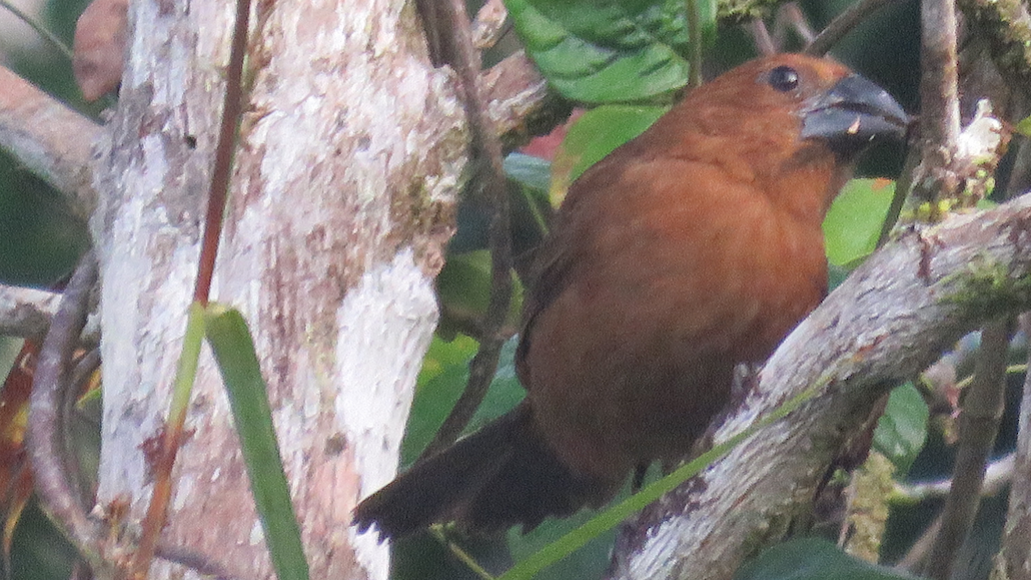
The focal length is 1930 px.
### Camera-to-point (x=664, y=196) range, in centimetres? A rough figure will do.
43

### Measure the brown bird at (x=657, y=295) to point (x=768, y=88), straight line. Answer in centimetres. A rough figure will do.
7

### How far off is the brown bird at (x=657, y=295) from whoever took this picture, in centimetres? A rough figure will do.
41

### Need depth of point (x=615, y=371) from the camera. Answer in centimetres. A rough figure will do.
42

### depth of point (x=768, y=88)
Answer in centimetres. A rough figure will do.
45

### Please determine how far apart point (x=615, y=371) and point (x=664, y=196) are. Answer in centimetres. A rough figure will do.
4

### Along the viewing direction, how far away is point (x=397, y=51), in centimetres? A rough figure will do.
42

